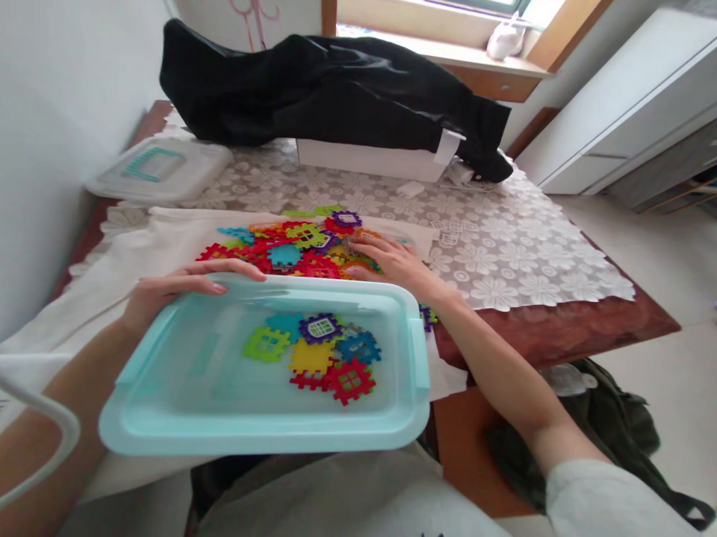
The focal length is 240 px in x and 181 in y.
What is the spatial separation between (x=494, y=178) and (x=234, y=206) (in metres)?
0.631

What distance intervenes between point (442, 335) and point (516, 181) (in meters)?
0.652

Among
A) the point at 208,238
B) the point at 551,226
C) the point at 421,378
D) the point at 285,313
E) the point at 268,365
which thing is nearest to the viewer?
the point at 421,378

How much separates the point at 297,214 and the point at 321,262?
0.138 m

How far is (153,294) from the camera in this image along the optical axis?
0.210 metres

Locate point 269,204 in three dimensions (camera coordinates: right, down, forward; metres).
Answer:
(-0.176, -0.169, 0.472)

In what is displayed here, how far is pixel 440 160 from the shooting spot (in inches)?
18.54

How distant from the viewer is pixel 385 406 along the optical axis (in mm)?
261

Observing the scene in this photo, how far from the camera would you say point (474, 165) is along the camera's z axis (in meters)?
0.530

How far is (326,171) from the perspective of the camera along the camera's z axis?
0.559m

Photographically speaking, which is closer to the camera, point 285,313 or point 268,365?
point 268,365

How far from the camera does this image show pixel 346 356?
0.317m

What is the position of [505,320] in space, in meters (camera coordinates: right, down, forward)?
(0.254, 0.120, 0.398)

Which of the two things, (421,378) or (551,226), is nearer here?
(421,378)

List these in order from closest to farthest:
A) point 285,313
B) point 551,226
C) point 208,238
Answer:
point 285,313, point 208,238, point 551,226

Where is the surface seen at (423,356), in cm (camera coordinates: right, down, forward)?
(6.3, 11.2, 22.8)

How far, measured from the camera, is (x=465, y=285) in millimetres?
426

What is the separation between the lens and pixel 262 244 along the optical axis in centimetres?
36.1

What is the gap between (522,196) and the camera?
620 millimetres

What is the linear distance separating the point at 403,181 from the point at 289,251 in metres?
0.395

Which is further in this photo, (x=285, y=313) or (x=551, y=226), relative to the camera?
(x=551, y=226)

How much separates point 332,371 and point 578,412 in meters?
0.586

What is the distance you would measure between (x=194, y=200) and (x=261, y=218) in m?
0.145
